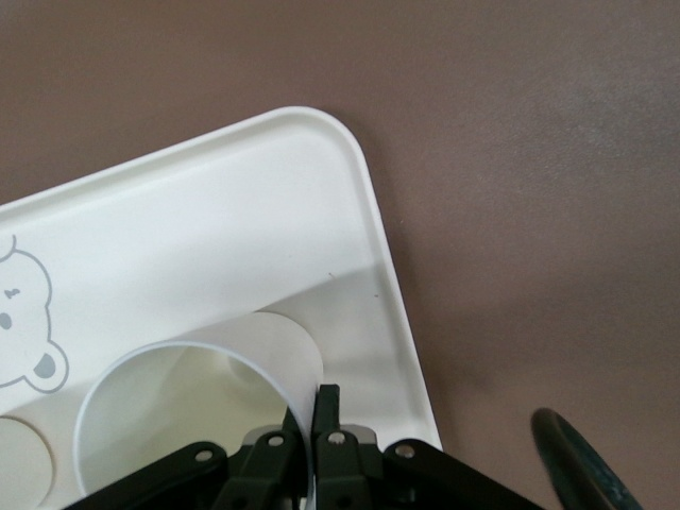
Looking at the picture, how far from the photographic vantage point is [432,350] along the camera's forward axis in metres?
0.196

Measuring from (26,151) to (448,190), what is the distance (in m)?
0.224

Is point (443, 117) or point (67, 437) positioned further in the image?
point (67, 437)

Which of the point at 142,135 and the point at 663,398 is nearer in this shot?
the point at 663,398

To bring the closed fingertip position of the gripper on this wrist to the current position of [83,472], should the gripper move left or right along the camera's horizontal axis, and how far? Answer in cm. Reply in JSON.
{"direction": "left", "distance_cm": 7.6}

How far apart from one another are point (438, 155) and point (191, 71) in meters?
0.127

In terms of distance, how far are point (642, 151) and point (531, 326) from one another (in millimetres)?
88

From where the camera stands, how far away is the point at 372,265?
193mm

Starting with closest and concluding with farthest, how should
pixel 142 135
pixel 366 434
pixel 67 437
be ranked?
pixel 366 434
pixel 142 135
pixel 67 437

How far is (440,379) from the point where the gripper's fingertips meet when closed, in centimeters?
6.6

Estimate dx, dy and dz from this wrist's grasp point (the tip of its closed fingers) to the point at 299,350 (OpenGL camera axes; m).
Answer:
(-0.008, 0.020, -0.011)

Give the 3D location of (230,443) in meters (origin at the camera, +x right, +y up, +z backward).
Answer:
(-0.053, -0.088, -0.193)

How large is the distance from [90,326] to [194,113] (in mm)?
129

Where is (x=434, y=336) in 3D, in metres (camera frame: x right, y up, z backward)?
(0.043, -0.038, -0.195)

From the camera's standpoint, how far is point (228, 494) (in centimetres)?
8.8

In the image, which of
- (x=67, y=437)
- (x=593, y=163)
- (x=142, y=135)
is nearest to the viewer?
(x=593, y=163)

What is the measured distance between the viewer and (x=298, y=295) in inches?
7.94

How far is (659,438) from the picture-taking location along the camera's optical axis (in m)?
0.183

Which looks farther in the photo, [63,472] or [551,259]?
[63,472]

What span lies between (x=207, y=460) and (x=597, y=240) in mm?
175

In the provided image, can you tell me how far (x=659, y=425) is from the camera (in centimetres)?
18.2

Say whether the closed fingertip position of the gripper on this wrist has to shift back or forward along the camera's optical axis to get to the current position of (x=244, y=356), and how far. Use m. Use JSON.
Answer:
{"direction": "back", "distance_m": 0.033}

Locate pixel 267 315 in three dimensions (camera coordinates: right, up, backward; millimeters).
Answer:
(-36, -28, -199)

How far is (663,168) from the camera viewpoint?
17.2 centimetres

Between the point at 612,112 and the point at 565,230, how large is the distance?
53 millimetres

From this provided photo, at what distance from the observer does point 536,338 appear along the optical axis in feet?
0.615

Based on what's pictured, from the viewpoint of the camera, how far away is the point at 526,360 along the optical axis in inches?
7.44
